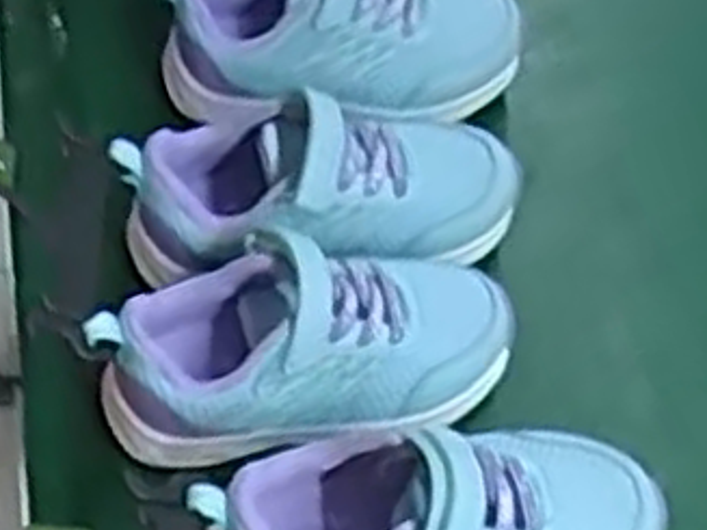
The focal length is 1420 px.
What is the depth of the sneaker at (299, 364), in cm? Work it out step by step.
Edge pixels: (101, 372), (510, 300)
Physical span parallel to the image plane: about 16.3 cm
Span in the image = sqrt((510 - 101)^2 + (372 - 300)^2) = 415 px
Distance = focal length * physical span / span in the image = 1420 * 16.3 / 415 = 55.8 cm
